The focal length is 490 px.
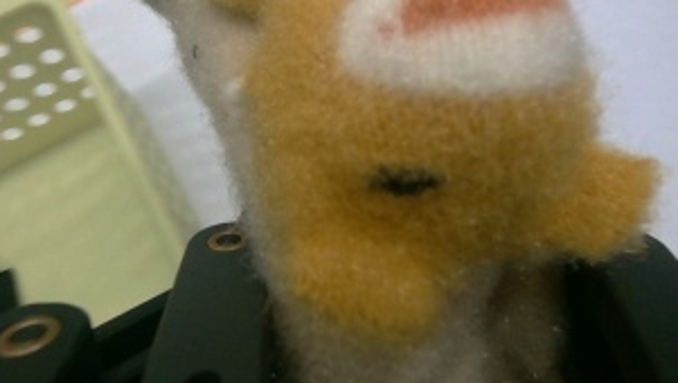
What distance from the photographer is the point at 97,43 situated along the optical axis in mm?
298

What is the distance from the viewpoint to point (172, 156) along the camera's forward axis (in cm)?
26.9

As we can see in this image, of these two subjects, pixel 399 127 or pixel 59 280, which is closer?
pixel 399 127

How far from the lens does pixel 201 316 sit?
0.214ft

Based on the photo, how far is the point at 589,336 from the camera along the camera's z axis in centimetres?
6.9

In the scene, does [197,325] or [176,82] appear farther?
[176,82]

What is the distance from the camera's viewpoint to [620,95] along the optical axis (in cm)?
25.4

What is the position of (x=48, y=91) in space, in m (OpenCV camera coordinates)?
(-0.144, -0.050, 0.248)

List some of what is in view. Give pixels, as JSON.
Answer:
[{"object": "plush toy", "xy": [420, 188]}]

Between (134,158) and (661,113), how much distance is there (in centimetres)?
25.6

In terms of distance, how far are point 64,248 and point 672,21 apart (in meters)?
0.35

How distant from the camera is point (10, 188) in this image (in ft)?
0.89

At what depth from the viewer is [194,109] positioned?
27.7 centimetres

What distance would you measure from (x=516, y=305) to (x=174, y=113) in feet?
0.80

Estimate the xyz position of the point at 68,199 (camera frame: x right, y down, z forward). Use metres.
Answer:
(-0.142, 0.004, 0.265)

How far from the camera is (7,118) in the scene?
0.819ft

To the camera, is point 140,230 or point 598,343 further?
point 140,230

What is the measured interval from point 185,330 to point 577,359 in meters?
0.06
